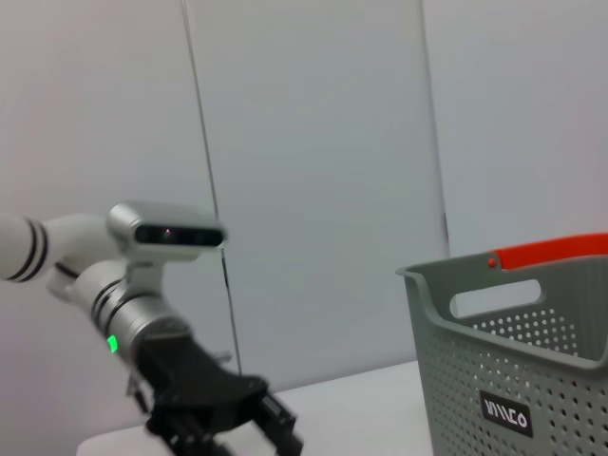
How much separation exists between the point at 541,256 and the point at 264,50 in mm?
507

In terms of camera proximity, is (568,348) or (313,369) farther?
(313,369)

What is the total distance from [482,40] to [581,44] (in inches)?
7.08

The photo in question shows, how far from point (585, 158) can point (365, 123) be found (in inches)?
13.83

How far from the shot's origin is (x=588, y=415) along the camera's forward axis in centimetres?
33.7

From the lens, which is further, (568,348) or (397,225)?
(397,225)

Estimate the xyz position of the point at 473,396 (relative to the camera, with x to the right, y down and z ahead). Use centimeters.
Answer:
(12.7, 12.9, 45.0)

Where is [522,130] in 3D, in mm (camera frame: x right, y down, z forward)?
(279, -132, 762)

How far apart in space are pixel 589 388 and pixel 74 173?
715mm

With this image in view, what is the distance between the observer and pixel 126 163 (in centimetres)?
83.8

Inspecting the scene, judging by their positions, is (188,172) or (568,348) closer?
(568,348)

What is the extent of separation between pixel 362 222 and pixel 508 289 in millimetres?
252

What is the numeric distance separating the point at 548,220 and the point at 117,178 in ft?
1.947

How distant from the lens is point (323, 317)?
2.981 ft

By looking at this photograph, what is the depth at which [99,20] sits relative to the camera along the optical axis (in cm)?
82.2

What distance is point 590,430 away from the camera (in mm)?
337

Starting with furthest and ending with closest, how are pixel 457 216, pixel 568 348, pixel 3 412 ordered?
1. pixel 457 216
2. pixel 3 412
3. pixel 568 348

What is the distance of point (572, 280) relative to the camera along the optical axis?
0.629 m

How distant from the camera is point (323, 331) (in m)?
0.908

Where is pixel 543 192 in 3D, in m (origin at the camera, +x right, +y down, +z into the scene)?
(0.299, -0.049, 0.741)

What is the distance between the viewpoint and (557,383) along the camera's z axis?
35.5cm

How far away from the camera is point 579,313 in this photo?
63.2 cm

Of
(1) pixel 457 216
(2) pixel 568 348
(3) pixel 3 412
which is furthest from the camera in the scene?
(1) pixel 457 216
